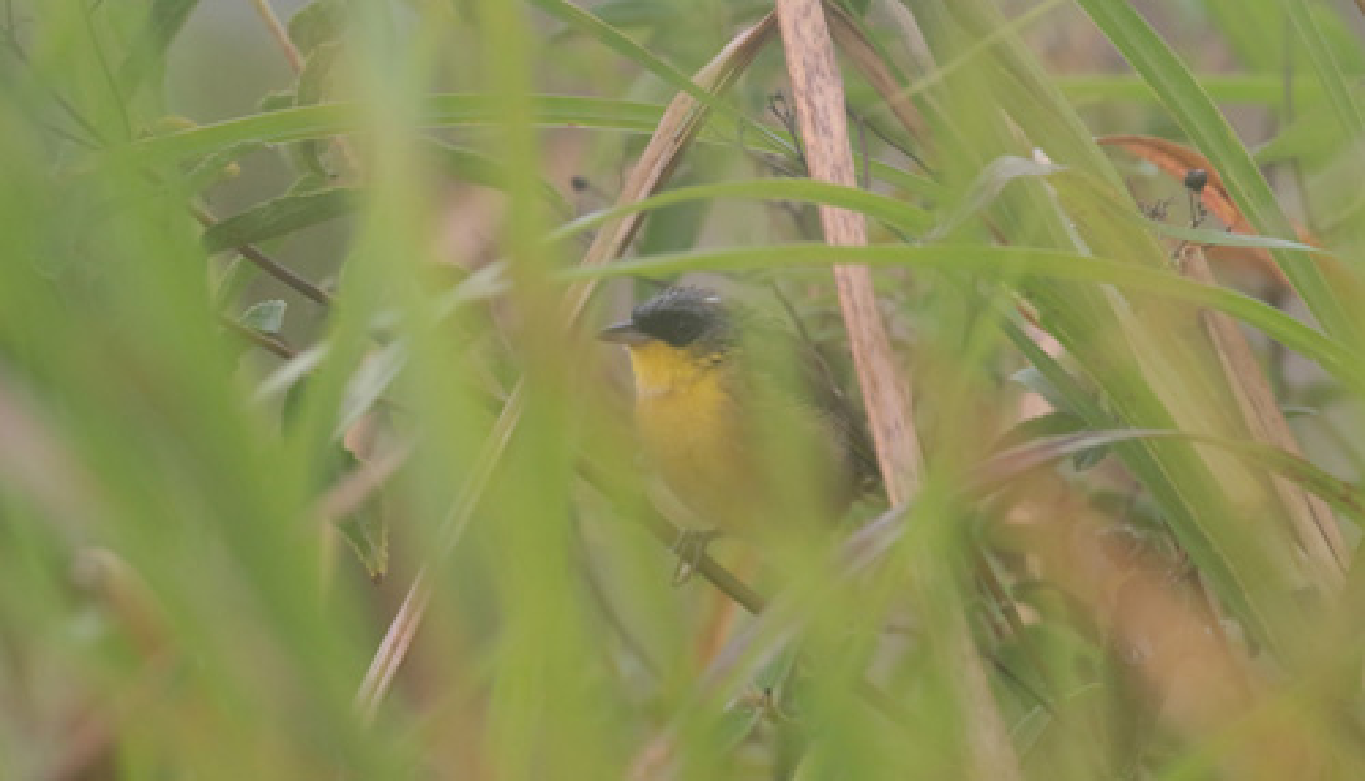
Query: How much farther from the camera is pixel x=812, y=61 than pixel x=397, y=233? (in cm)
Result: 10.6 cm
Query: How much farther from the camera is pixel x=1093, y=309 than pixel x=132, y=370? (in cm)
Result: 10.1 cm
Query: What's the distance to the bird near x=741, y=419 from the camera position? (in cm)
Result: 70.5 cm
Query: Measure how far the bird near x=741, y=419 and pixel x=1093, y=309 are from each other. (in cm)
Result: 23.9 cm
